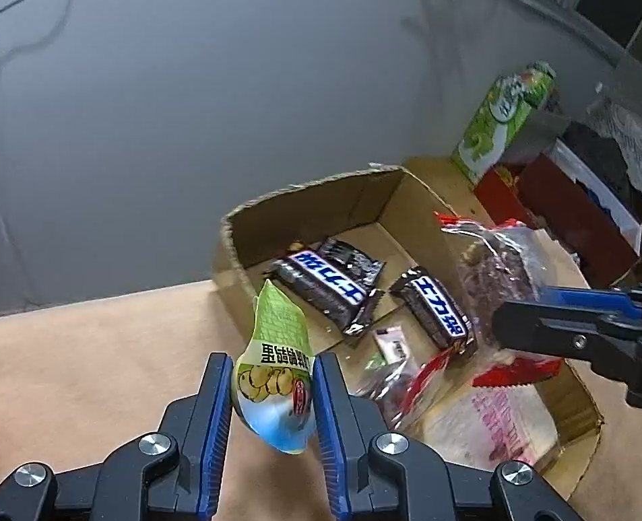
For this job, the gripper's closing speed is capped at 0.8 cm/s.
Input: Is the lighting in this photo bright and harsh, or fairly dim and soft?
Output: Fairly dim and soft
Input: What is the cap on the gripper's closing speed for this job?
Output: The closing speed is capped at 0.8 cm/s.
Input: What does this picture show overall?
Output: A gripper with blue-lined jaws holds a green and blue snack packet in front of an open cardboard box of wrapped snacks.
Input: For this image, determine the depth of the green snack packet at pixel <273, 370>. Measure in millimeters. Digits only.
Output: 105
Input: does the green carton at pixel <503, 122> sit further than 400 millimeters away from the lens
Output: yes
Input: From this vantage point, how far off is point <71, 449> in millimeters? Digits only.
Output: 181
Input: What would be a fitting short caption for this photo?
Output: Gripper holding a snack by a cardboard box
